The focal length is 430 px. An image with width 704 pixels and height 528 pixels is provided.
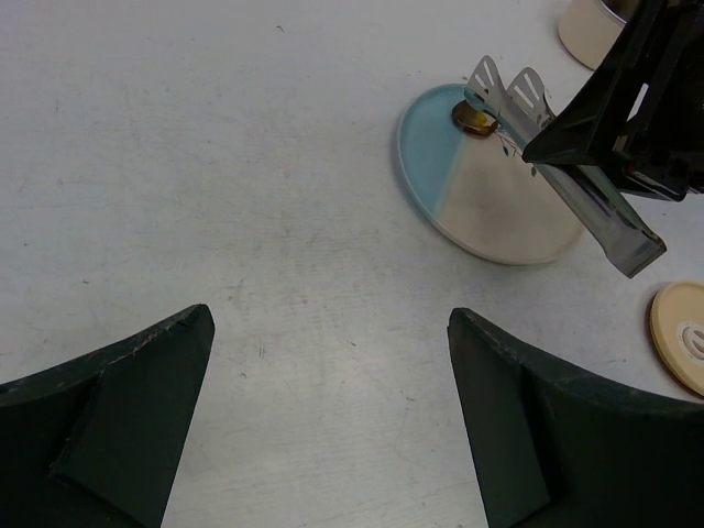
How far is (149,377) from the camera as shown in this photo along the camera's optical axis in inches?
4.10

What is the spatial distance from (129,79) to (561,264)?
418mm

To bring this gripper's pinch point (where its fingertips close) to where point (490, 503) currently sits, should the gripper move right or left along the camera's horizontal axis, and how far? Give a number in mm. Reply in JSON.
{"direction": "right", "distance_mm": 42}

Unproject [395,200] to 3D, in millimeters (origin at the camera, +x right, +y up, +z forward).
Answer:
(46, 59, 383)

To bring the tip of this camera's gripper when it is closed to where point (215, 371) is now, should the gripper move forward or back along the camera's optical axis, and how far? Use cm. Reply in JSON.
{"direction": "forward", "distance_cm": 13.6}

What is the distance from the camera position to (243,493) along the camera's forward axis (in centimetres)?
26.1

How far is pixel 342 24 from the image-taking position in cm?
46.1

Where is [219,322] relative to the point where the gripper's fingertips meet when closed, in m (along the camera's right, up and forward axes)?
(-0.081, -0.021, 0.150)

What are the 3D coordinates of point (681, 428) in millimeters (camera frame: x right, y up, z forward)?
(37, -17, 46)

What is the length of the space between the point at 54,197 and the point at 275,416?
21.9 cm

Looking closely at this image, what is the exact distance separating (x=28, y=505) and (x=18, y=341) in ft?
0.803

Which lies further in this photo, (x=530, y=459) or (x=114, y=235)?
(x=114, y=235)

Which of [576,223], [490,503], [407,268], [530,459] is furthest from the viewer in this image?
[576,223]

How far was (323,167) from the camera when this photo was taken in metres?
0.377

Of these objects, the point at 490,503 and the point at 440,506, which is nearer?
the point at 490,503

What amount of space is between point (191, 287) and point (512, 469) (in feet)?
0.844

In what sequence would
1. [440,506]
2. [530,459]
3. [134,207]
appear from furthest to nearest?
[134,207]
[440,506]
[530,459]

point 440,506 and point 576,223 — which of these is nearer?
point 440,506

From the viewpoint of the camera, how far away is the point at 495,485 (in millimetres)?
103

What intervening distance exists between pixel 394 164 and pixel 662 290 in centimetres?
28.4

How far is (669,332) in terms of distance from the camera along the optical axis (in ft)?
1.274

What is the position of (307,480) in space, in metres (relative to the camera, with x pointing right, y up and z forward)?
(-0.023, -0.135, 0.273)

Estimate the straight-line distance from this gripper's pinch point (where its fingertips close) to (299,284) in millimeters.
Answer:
180

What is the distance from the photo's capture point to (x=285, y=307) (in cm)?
31.6

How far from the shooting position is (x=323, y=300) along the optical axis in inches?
12.85

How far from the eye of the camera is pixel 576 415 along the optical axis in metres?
0.067

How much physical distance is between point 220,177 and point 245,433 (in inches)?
7.70
